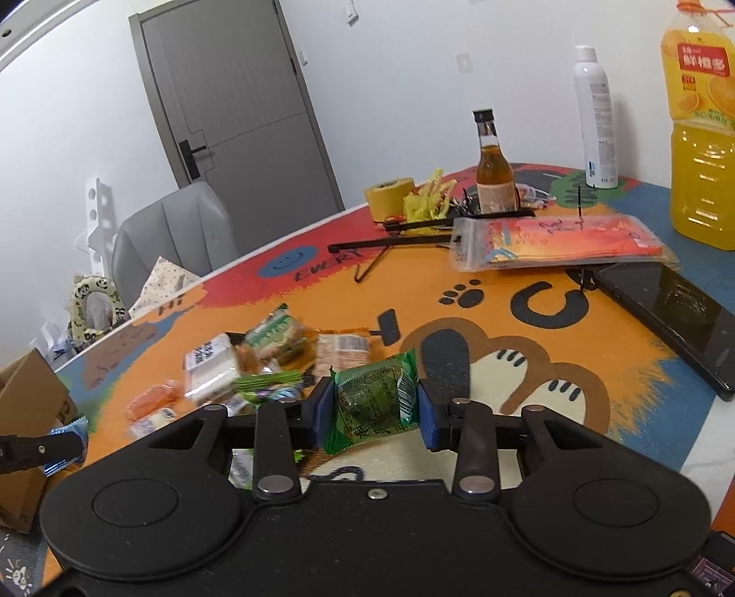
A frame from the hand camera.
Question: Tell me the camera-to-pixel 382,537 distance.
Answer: around 4.5 cm

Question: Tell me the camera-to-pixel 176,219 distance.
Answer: around 98.8 cm

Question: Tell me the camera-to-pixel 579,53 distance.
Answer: around 34.8 cm

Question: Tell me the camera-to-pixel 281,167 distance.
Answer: around 185.3 cm

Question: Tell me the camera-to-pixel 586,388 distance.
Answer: around 18.2 cm

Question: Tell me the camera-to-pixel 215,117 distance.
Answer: around 156.4 cm

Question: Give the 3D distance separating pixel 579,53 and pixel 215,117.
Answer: around 183.7 cm

